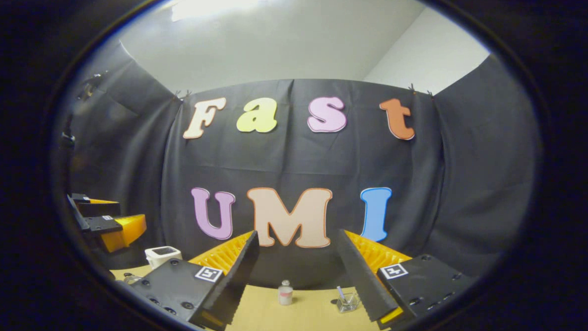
The estimated depth of the black cloth wall at pixel <302, 157> from the camera is 21 inches.
The estimated depth of the spot at <376, 113> from the camera is 21 inches.
The estimated depth of the spot at <411, 111> from the camera is 20 inches.
The estimated depth of the spot at <295, 169> from the camera is 20 inches.
The estimated depth of the spot at <222, 123> from the camera is 23 inches.
The estimated depth of the spot at <162, 160> from the camera is 23 inches.
The spot at <366, 121> appears at a camera distance of 21 inches.
